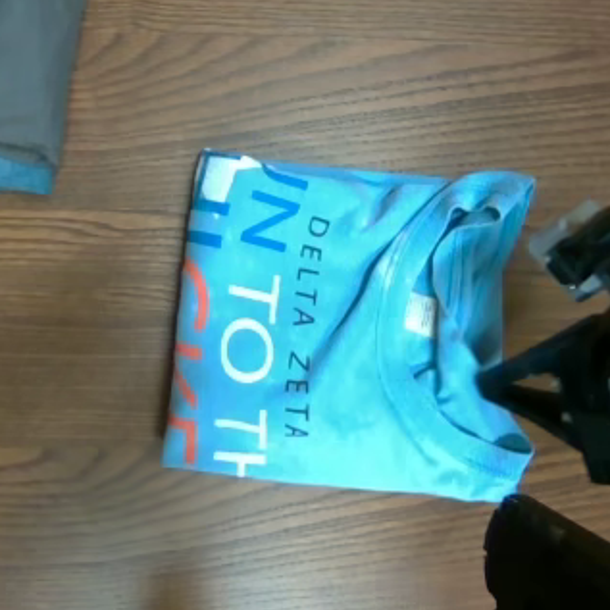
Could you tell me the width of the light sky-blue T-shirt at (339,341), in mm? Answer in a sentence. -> The width across the light sky-blue T-shirt at (339,341) works out to 213 millimeters.
